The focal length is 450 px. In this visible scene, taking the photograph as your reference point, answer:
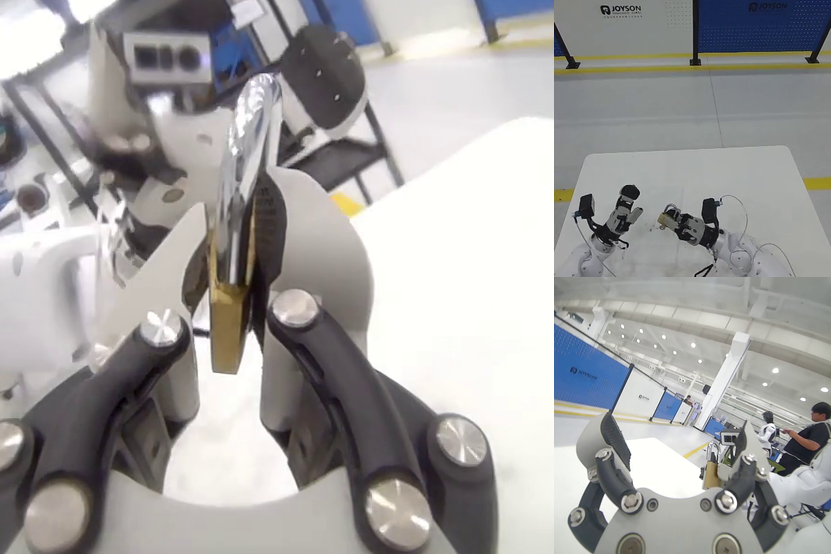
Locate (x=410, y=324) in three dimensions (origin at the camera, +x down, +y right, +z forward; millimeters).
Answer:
(40, 115, 403)

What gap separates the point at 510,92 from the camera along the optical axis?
2218 millimetres

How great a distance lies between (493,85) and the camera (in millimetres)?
2399

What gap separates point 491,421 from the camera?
0.300 meters

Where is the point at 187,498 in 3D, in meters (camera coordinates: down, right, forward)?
(0.172, -0.069, 0.369)

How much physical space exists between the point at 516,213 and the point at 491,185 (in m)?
0.072

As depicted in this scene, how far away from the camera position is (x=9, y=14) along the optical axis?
5.321 meters

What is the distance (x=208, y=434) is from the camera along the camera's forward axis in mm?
414

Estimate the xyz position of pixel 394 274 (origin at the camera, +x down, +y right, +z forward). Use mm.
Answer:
(-3, 120, 471)

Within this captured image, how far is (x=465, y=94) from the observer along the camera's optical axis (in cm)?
253.3

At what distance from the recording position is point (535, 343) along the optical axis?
32.9cm

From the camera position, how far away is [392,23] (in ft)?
11.876

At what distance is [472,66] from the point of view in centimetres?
279.0
